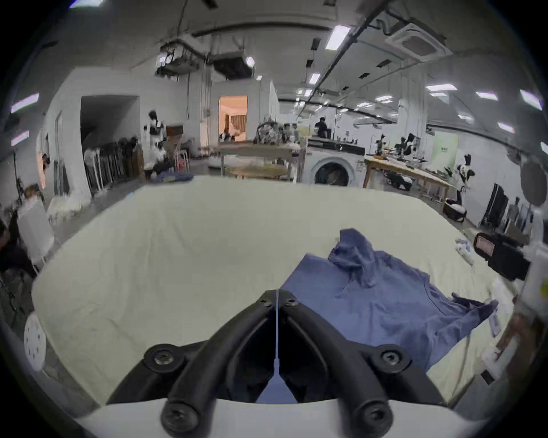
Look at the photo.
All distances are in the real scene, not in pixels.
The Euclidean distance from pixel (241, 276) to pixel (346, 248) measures eleven inches.
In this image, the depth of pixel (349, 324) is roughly ten inches.
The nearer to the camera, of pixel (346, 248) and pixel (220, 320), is pixel (220, 320).
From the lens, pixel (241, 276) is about fourteen inches away.
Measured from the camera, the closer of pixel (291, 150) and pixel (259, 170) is pixel (291, 150).
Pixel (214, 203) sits twenty-five inches from the camera.
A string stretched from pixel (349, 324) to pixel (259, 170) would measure sixty-nine inches.
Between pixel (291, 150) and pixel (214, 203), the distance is forty-two inches.
